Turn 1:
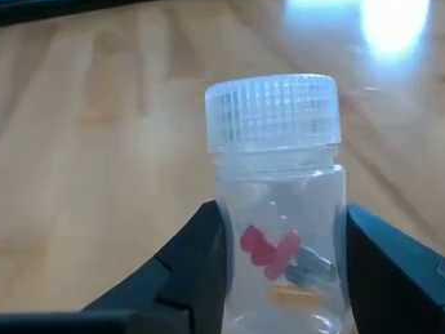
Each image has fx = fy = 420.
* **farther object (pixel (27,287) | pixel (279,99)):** pixel (27,287)
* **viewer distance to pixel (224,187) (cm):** 10
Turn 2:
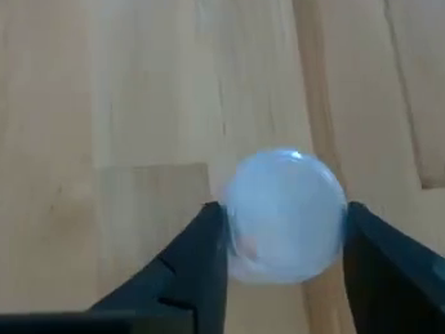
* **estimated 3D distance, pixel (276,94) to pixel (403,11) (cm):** 8
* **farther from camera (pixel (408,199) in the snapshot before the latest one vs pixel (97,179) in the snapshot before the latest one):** pixel (97,179) in the snapshot before the latest one
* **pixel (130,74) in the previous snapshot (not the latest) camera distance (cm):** 35
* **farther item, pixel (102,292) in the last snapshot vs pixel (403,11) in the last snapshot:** pixel (403,11) in the last snapshot
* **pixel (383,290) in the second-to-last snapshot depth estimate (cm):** 8
